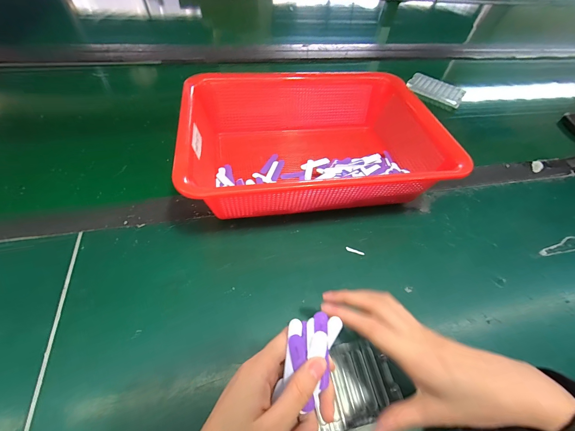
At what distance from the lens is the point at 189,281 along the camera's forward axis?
31.4 cm

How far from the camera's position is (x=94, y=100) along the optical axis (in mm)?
532

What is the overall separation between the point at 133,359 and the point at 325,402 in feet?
0.66

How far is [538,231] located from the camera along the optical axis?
0.41m

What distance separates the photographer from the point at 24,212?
0.36 meters

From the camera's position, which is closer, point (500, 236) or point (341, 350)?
point (341, 350)

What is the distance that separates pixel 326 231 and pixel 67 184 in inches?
15.45

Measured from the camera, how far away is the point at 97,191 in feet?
1.27

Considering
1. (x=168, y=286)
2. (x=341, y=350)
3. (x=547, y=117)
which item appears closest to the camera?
(x=341, y=350)

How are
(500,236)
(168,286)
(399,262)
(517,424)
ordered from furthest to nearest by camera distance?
1. (500,236)
2. (399,262)
3. (168,286)
4. (517,424)

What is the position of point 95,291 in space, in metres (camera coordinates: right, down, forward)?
(-0.218, 0.086, 0.299)

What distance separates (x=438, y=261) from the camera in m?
0.36

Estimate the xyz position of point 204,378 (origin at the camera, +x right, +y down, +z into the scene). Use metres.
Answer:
(-0.082, 0.161, 0.259)

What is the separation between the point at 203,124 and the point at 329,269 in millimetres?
304

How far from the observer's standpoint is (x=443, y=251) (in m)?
0.37

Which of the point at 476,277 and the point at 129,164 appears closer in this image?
the point at 476,277

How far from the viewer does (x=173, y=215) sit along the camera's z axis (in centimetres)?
36.3

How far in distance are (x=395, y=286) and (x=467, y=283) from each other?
0.10m

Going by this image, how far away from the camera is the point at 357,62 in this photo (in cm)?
75.3

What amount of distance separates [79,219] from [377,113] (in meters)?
0.51

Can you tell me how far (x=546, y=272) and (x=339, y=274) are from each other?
11.76 inches

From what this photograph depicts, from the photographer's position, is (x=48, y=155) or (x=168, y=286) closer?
(x=168, y=286)

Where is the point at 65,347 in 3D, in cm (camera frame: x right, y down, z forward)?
(-22.4, 13.3, 26.6)
